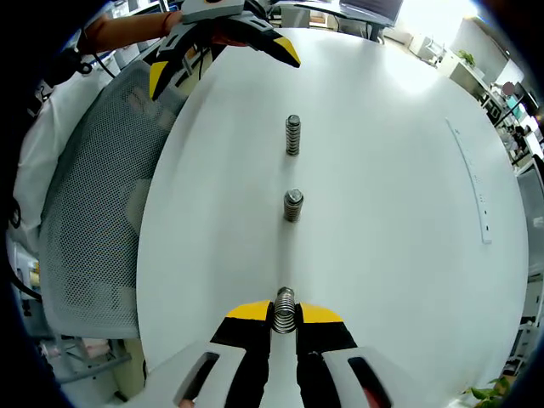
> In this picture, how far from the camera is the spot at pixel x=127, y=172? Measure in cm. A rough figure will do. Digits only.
20
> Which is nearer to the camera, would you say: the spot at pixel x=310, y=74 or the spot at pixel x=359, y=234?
spot at pixel x=359, y=234
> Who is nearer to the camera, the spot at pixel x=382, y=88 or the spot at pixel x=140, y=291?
spot at pixel x=140, y=291
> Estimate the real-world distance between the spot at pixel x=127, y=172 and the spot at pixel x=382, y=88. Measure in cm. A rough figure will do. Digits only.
48
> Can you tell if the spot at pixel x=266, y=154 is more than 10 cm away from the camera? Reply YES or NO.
YES
